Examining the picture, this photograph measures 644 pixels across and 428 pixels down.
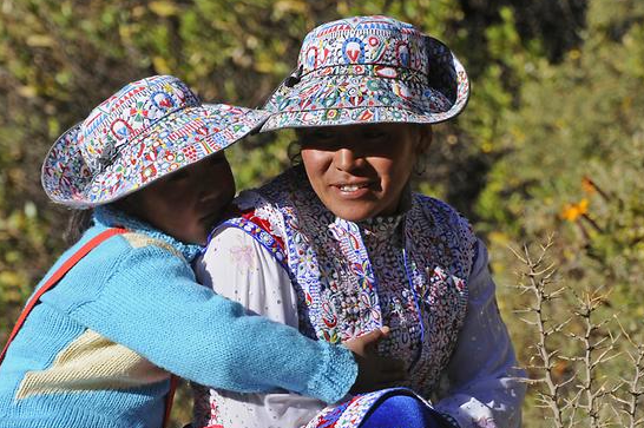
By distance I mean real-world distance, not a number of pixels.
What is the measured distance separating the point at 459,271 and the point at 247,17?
7503 millimetres

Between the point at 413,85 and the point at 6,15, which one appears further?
the point at 6,15

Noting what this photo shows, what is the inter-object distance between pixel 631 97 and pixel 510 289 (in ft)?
10.9

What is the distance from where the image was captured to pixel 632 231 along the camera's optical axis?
11243 millimetres

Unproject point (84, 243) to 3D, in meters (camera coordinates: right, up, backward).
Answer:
(-0.58, -0.07, -7.24)

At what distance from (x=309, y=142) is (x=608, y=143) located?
7.14m

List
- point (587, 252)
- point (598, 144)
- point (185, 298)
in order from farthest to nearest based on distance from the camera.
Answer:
1. point (598, 144)
2. point (587, 252)
3. point (185, 298)

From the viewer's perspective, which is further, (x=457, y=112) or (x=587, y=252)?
(x=587, y=252)

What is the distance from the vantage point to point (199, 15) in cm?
1519

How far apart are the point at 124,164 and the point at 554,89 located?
819 centimetres

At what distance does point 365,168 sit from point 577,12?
10202 mm

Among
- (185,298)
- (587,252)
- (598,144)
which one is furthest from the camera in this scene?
(598,144)

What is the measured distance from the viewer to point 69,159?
760 centimetres

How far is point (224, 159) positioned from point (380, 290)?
54 centimetres

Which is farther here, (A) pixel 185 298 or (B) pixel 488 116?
(B) pixel 488 116

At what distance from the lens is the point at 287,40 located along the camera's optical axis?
15.2 metres

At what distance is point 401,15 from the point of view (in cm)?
1475

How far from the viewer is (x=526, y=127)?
49.7 feet

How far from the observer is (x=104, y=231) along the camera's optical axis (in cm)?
720

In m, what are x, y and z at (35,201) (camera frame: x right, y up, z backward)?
(-1.56, 0.07, -16.09)

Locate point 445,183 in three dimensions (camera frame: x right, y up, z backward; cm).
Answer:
(66, 16, -1582)

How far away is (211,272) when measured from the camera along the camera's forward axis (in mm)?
6993

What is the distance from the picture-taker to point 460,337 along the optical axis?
7.73m
